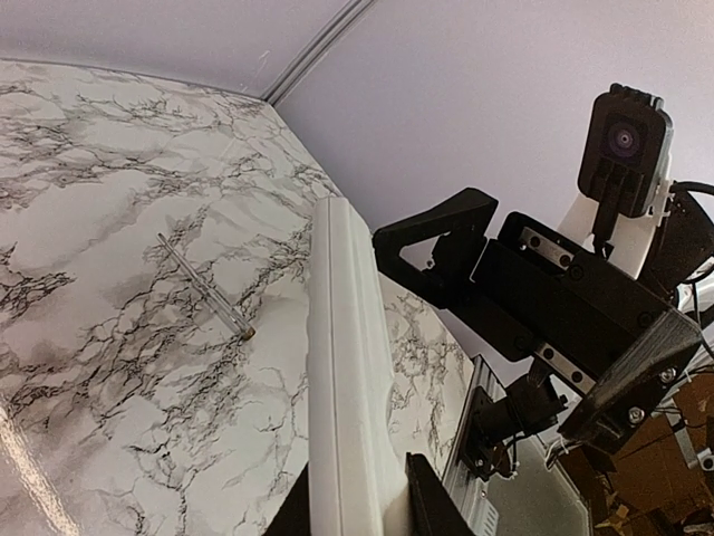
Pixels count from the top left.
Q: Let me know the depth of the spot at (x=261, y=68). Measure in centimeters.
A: About 67.5 centimeters
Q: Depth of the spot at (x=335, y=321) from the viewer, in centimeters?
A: About 9.5 centimeters
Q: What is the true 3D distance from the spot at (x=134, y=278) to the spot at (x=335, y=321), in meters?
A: About 0.261 meters
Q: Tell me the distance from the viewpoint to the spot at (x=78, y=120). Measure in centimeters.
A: About 30.9 centimeters
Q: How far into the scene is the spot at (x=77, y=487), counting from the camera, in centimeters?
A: About 15.4 centimeters
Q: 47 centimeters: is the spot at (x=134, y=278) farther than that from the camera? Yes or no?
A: No
